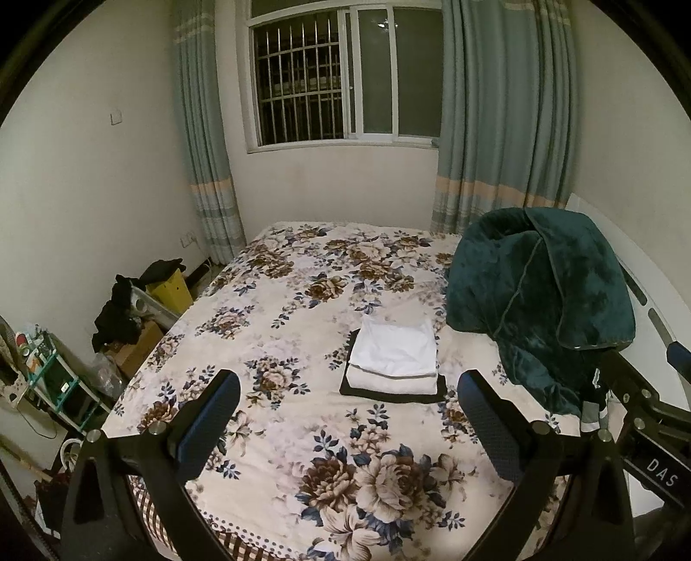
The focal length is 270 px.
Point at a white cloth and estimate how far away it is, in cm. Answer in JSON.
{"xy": [394, 351], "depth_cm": 60.9}
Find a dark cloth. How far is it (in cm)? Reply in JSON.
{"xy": [378, 396], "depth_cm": 61.5}
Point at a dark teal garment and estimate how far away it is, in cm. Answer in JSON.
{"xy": [536, 279], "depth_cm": 67.6}
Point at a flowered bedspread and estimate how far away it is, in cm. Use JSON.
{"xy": [313, 472], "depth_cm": 46.8}
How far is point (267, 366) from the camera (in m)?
0.694
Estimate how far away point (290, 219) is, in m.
1.648
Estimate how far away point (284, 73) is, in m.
1.209
